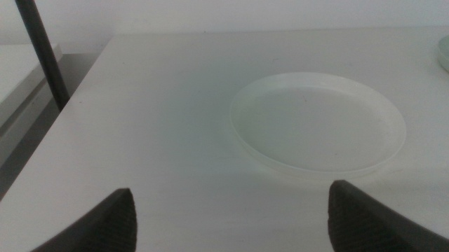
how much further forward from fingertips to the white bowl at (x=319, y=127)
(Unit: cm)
24.0 cm
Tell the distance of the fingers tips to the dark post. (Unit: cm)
36.4 cm
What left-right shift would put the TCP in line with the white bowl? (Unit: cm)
Right 10.6 cm
